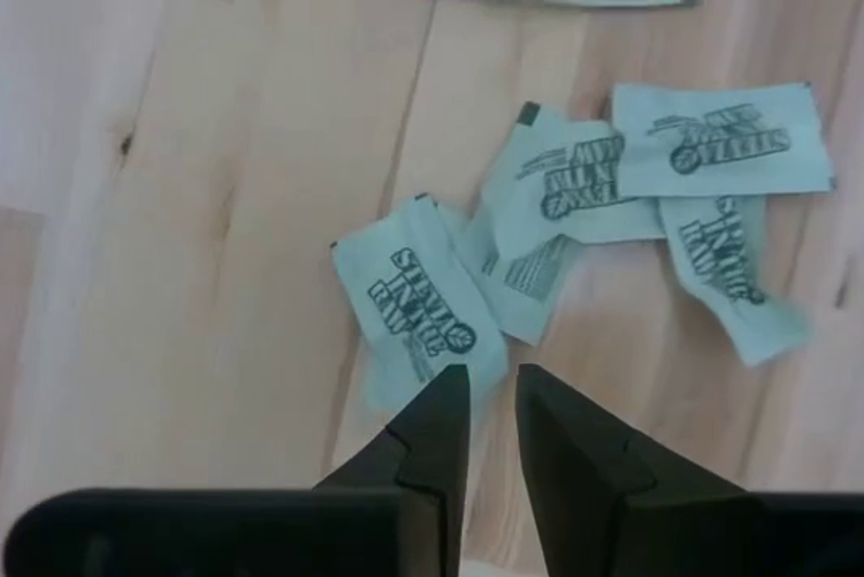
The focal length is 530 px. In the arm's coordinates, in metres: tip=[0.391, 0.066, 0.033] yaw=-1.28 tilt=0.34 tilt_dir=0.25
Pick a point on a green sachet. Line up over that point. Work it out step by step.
Green sachet: pixel (716, 225)
Where the gripper would land: (477, 355)
Error right in the picture: about 0.068 m
Error up in the picture: about 0.037 m
Picture right, in the arm's axes = (cos(yaw), sin(yaw)) = (cos(-1.28), sin(-1.28)) = (0.287, -0.958)
Picture up, in the arm's axes = (-sin(yaw), cos(yaw)) = (0.958, 0.287)
Move = error right * picture right + error up * picture up = 0.068 * (0.287, -0.958) + 0.037 * (0.958, 0.287) = (0.055, -0.055) m
Goal = tip + move = (0.391, 0.066) + (0.055, -0.055) = (0.446, 0.011) m
Distance to move = sqrt(0.055^2 + (-0.055)^2) = 0.078 m
Lined up to begin with (within 0.02 m)? 0.078 >= 0.02, so no
